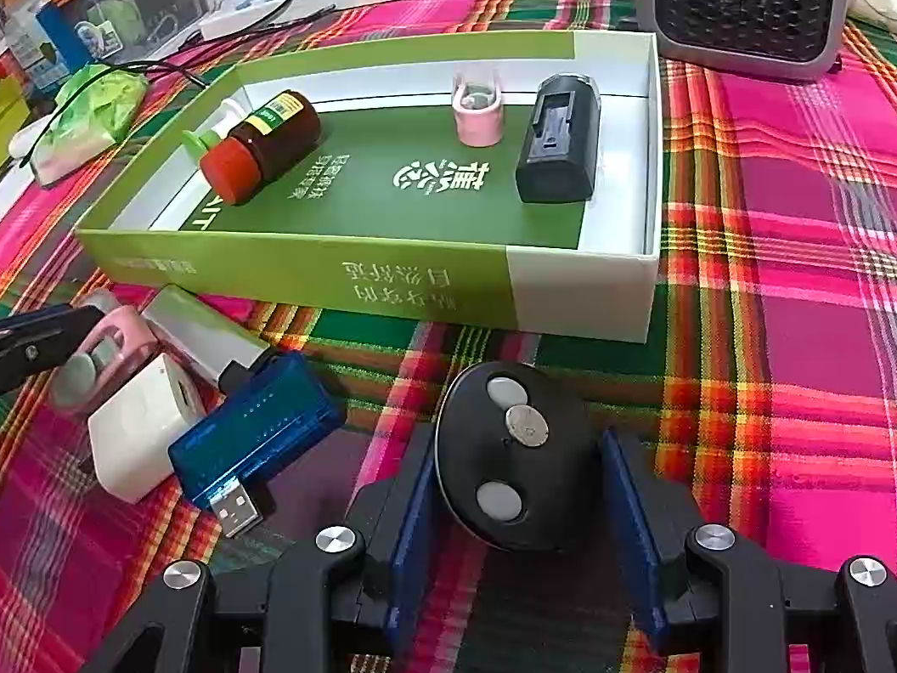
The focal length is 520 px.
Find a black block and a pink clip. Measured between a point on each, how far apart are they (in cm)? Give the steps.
Black block: pixel (561, 138), depth: about 18.2 cm
Pink clip: pixel (477, 112), depth: about 20.5 cm
Gap in the image plane: about 3.7 cm
Depth gap = 20.5 - 18.2 = 2.3 cm
Straight-line distance = sqrt(gap in the image plane^2 + depth gap^2) = sqrt(3.7^2 + 2.3^2) = 4.4 cm
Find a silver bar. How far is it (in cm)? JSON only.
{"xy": [204, 333], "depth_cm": 15.5}
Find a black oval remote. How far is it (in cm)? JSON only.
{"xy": [514, 469], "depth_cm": 10.7}
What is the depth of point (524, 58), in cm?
22.8
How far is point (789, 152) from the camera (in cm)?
20.0
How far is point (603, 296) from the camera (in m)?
0.134
